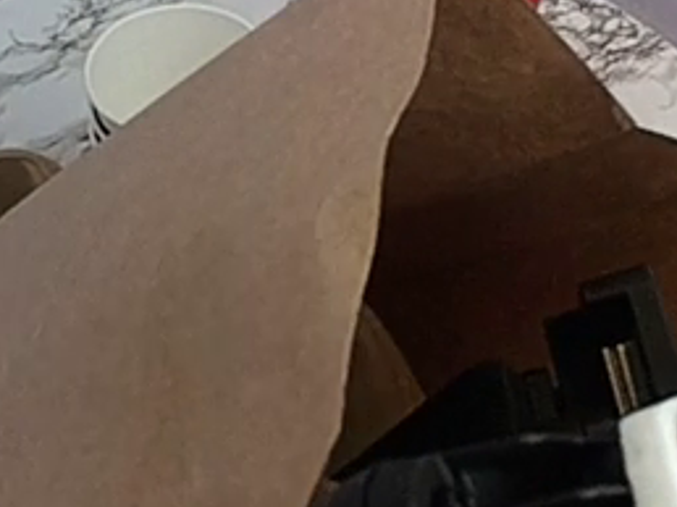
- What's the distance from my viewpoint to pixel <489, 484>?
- Around 70 mm.
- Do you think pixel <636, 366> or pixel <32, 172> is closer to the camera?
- Pixel <636, 366>.
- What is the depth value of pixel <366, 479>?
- Around 73 mm.
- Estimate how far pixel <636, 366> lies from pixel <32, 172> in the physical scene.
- Around 436 mm.
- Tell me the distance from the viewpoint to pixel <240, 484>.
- Around 104 mm.
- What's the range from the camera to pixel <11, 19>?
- Around 633 mm.
